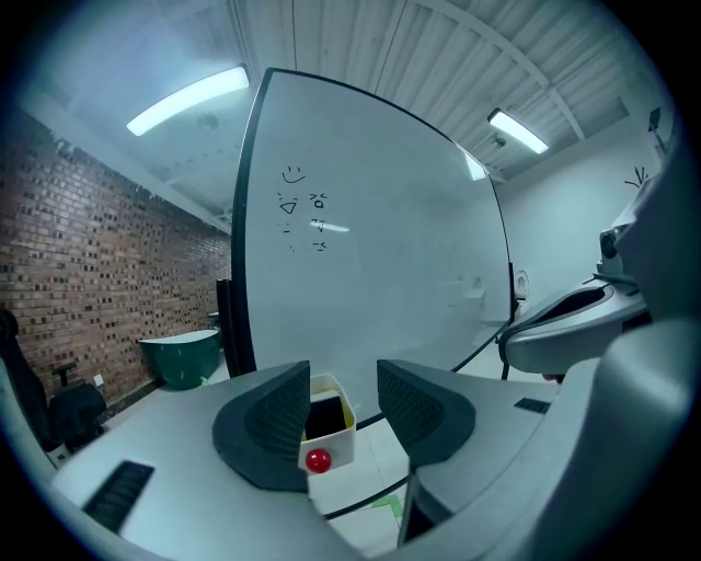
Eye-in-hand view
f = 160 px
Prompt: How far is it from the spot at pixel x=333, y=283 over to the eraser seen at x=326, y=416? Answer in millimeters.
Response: 199 mm

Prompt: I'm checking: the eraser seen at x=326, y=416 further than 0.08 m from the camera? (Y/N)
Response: Y

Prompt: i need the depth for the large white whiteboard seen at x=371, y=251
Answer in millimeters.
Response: 311 mm

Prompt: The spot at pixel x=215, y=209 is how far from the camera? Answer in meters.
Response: 2.664 m

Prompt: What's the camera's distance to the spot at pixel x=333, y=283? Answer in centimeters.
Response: 27.5 cm

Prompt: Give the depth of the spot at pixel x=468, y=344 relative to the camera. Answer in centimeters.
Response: 45.9 cm

